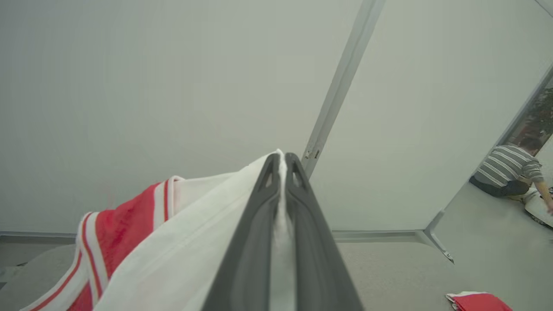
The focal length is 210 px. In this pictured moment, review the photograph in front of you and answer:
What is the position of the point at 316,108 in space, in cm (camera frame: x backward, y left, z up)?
(-55.3, -10.7, 10.9)

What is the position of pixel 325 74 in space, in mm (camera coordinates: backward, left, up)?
(-512, -120, 185)

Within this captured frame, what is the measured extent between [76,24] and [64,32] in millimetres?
27

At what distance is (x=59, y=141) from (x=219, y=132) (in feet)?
1.193

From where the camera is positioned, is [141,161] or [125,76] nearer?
[125,76]

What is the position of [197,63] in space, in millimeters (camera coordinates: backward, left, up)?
(-457, 170, 188)

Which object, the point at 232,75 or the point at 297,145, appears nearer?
the point at 232,75

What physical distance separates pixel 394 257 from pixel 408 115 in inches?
16.02

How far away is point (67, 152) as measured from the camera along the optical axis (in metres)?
0.481

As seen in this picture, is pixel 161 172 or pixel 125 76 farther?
pixel 161 172

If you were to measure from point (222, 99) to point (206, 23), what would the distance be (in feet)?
0.527

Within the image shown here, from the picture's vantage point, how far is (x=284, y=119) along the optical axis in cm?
56.1

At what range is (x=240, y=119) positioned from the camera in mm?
542

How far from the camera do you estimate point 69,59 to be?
0.383 metres

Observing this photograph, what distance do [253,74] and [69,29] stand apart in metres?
0.347

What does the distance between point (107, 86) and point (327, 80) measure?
0.491m

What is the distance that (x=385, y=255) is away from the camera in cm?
56.8

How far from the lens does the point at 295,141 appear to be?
59.1cm

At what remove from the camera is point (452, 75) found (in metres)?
0.575

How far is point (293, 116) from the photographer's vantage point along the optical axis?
1.829 feet

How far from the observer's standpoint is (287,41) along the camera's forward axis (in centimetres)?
47.1
